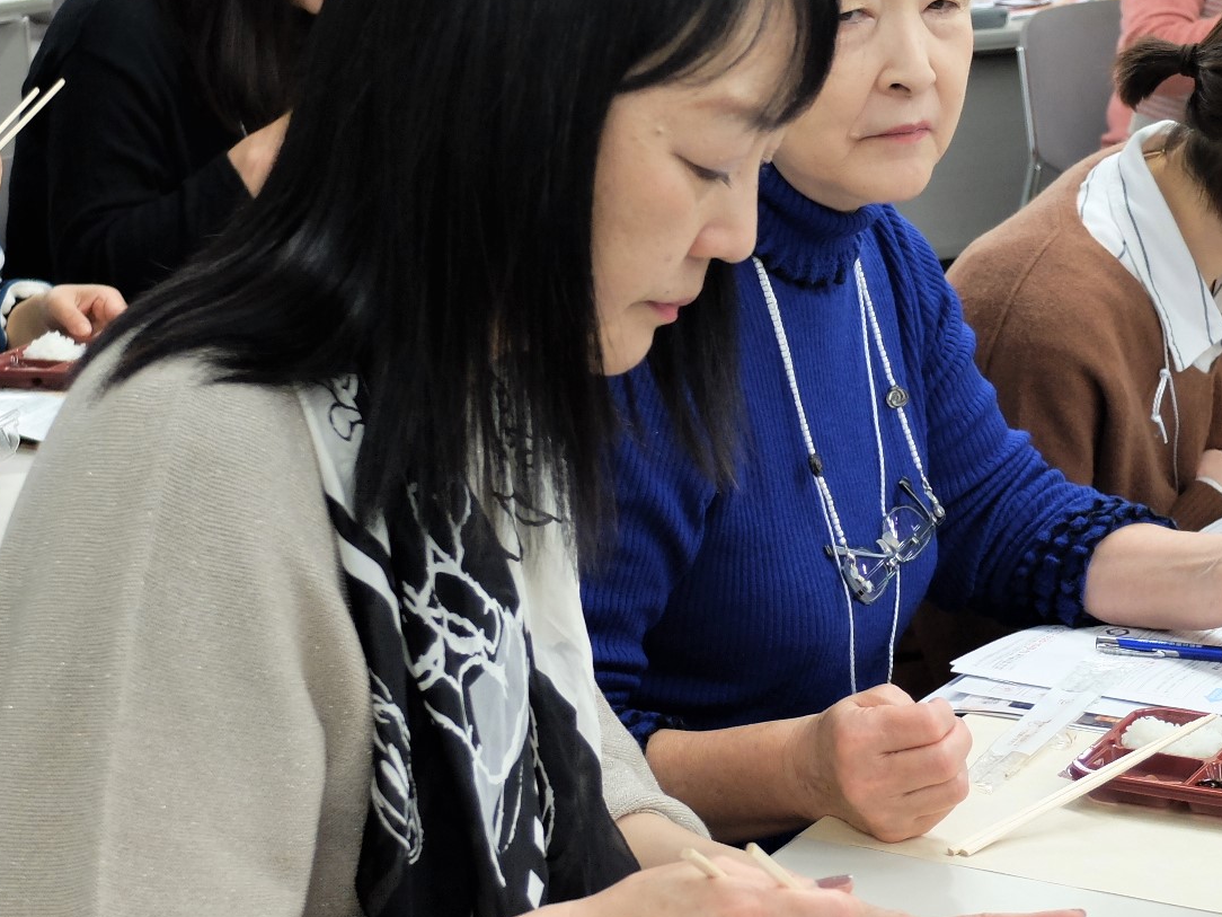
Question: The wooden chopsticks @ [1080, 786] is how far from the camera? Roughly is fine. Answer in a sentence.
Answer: It's 2.0 meters away.

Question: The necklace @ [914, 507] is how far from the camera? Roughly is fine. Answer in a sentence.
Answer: It's 2.4 meters away.

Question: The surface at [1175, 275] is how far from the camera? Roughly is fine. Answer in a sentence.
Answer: It's 2.7 meters away.

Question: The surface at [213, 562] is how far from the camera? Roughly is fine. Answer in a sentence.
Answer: It's 1.5 meters away.

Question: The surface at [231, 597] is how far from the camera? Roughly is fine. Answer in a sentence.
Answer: It's 1.5 meters away.

